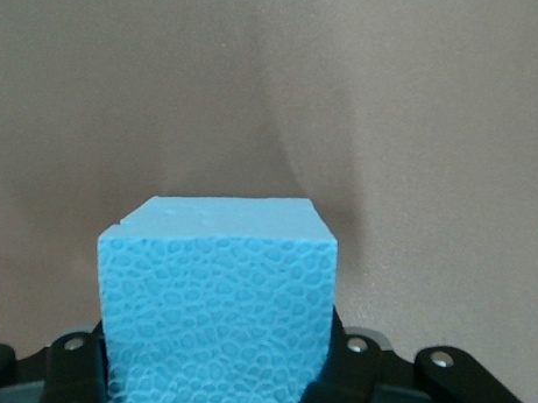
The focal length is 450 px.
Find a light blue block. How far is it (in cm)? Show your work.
Pixel: (217, 285)
Edge pixels: (103, 309), (331, 309)
Apparent size = 331 - 103 = 228 px
Actual size: about 5.6 cm
Distance = focal length * actual size / apparent size = 450 * 5.6 / 228 = 11.1 cm
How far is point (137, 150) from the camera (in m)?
0.174
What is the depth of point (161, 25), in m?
0.172
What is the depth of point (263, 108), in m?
0.172
